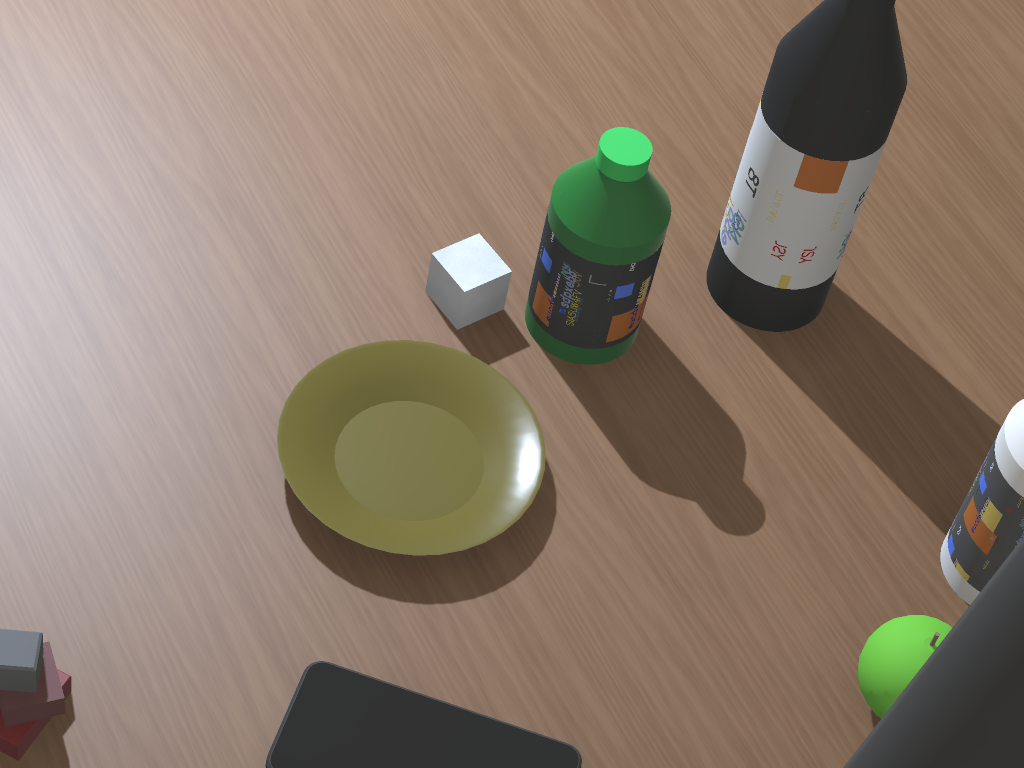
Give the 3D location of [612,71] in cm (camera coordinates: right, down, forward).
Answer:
(6.8, -21.0, 151.0)

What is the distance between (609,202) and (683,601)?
0.23 m

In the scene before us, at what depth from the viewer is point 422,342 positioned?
4.306 ft

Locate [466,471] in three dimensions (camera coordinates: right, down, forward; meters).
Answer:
(-0.026, 0.050, 1.277)

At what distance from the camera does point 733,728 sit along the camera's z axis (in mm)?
1200

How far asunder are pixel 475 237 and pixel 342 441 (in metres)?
0.16

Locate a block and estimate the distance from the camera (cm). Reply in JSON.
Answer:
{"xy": [468, 281], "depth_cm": 132.7}

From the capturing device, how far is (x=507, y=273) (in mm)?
1335

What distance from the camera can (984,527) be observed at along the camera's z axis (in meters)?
1.23

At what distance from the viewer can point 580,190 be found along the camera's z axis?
4.153 feet

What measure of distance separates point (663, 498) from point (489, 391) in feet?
0.39

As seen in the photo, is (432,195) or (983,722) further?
(432,195)

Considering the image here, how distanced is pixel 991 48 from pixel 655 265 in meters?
0.41

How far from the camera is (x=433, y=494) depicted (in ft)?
4.14

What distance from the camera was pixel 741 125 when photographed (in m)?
1.50

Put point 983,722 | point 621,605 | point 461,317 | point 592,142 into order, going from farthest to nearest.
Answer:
point 592,142, point 461,317, point 621,605, point 983,722

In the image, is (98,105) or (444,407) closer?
(444,407)

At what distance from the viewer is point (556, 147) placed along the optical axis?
4.781 ft
